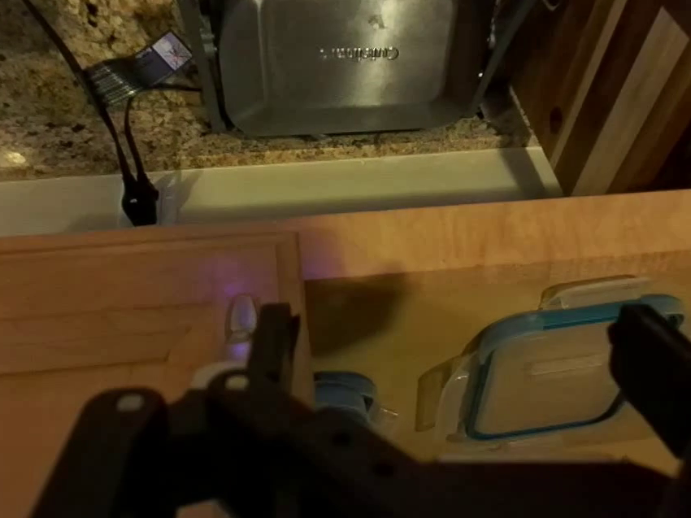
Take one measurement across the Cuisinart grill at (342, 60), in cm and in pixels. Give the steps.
Physical size: about 32.3 cm
Edges: (194, 60), (500, 60)
Size in the image = 500 - 194 = 306 px
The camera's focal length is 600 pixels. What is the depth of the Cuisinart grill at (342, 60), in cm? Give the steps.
Distance from the camera = focal length * physical size / size in the image = 600 * 32.3 / 306 = 63.3 cm
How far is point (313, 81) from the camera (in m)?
0.62
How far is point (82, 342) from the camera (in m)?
0.24
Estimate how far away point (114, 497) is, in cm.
8.5
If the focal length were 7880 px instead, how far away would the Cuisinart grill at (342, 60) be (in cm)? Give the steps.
Distance from the camera = focal length * physical size / size in the image = 7880 * 32.3 / 306 = 831.8 cm
